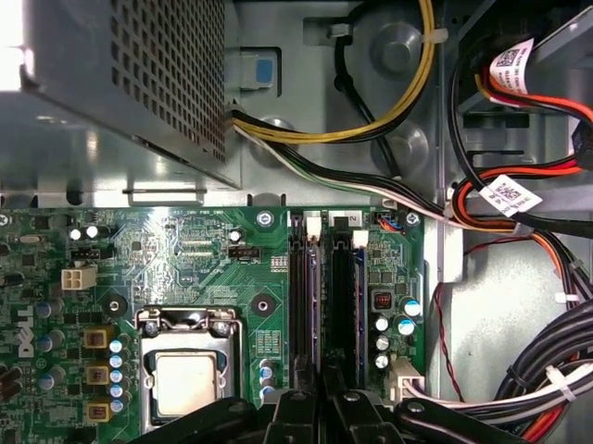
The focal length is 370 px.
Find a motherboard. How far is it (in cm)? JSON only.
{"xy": [145, 314], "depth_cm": 18.1}
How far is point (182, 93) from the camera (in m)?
0.099
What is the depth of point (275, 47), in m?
0.191
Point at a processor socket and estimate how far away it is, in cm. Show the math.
Pixel: (190, 346)
Edge pixels: (140, 370), (242, 364)
Size in the image = √((242 − 140)² + (370 − 364)²) = 102 px
True size ≈ 4.9 cm
Distance from the camera = focal length × true size / size in the image = 370 × 4.9 / 102 = 17.8 cm
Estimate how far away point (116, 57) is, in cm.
6.1
